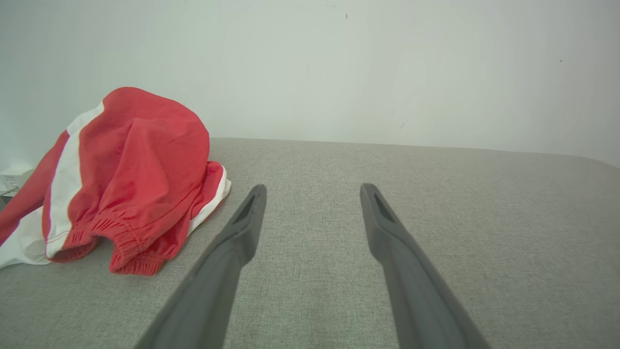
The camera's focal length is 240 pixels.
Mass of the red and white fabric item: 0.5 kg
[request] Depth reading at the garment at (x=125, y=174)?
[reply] 8.9 inches.
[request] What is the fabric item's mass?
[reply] The red and white fabric item has a mass of 0.5 kg.
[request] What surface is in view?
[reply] It is a flat, plain grey surface with a fabric-like texture.
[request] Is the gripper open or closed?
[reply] The gripper is open, with a wide gap between its two fingers.
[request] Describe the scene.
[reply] A crumpled red and white garment lies on the left side of a grey surface, in front of a plain pale wall. Two dark gripper fingers reach in from the bottom of the photo, with nothing between them. The rest of the surface is mostly empty.
